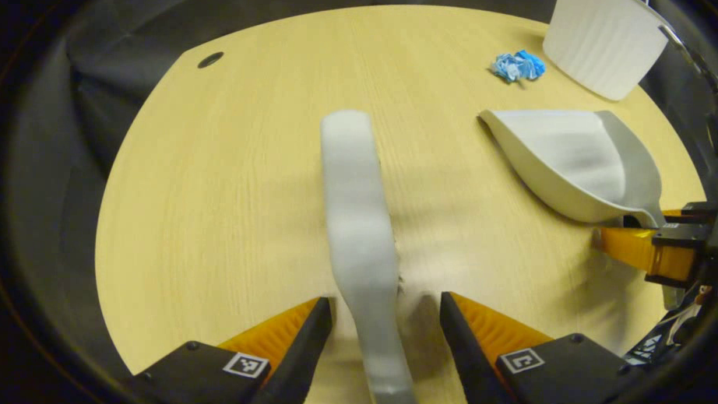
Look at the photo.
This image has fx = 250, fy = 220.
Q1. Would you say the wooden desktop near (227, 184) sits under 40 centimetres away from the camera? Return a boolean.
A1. true

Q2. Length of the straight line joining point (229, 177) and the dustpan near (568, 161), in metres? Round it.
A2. Around 0.31 metres.

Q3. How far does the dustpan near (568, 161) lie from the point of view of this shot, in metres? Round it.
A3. Depth: 0.17 metres.

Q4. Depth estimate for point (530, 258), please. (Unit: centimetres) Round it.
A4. Its depth is about 15 centimetres.

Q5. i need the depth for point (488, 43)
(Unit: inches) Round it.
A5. The camera is 11 inches from point (488, 43).

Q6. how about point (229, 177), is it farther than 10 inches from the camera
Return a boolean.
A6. false

